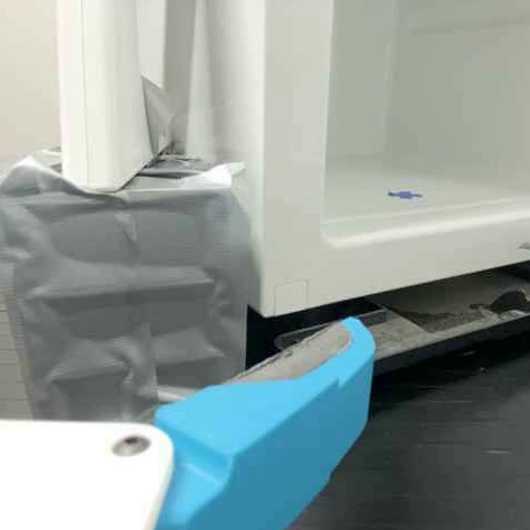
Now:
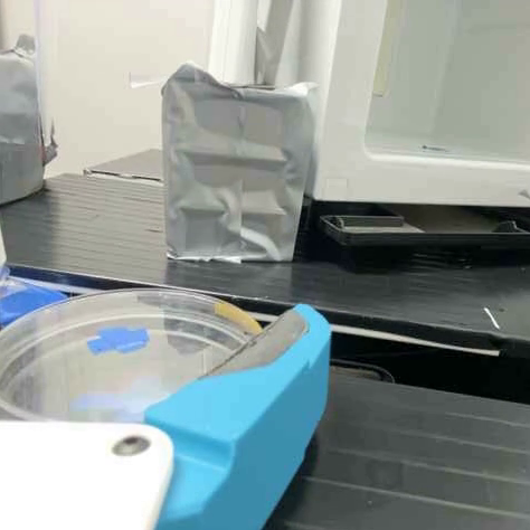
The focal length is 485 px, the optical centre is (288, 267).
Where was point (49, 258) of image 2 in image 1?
out of view
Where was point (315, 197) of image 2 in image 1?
[264, 313]
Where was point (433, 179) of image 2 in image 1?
[417, 253]
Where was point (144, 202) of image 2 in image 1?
hidden
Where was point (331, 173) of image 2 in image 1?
[282, 279]
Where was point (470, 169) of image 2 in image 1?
[461, 231]
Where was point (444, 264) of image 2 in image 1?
[450, 370]
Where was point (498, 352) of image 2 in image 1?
out of view
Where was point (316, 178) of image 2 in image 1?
[263, 289]
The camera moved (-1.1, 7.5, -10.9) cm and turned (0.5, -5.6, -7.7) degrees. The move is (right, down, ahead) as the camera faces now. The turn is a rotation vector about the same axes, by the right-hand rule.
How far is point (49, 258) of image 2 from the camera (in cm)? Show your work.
In image 1: out of view, so can't triangulate
Estimated depth ≈ 31.0 cm
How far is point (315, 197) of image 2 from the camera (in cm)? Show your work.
In image 1: (264, 313)
Lens distortion: small
Without the rotation = (264, 313) rotated by (-0.5, 5.6, 7.7) degrees = (305, 317)
Disparity in y = 317 - 197 = 120 px
Pixels from centre = 317 - 267 = 50 px
Depth = (focal length * move down - pixels from centre * move ahead) / disparity = (485 * 7.5 - 50 * (-10.9)) / 120 = (3637.5 - (-545)) / 120 = 4182.5 / 120 = 34.9 cm
